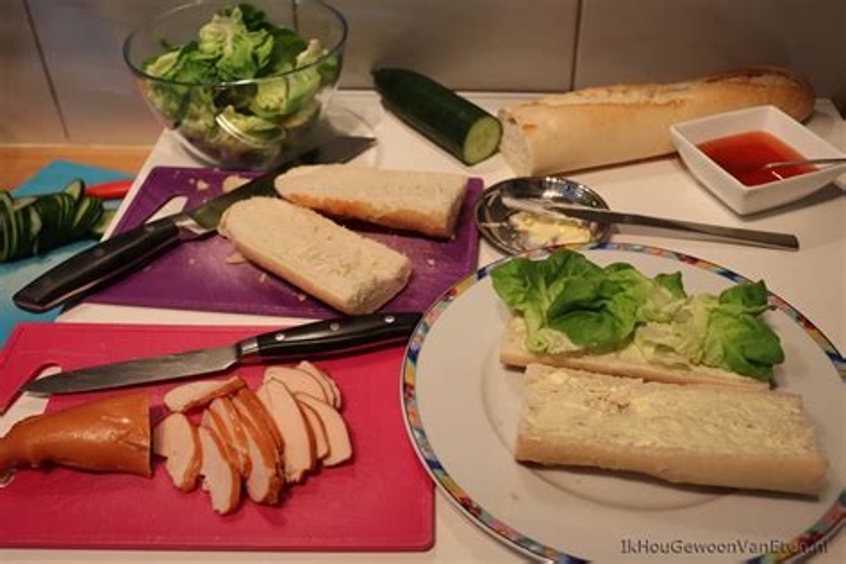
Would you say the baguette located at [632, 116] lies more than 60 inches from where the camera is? nope
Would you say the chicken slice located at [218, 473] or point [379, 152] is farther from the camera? point [379, 152]
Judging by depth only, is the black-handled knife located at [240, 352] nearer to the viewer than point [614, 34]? yep
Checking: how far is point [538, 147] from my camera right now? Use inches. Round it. 32 inches
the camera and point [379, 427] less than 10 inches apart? nope
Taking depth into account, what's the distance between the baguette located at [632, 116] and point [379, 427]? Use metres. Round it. 0.32 metres
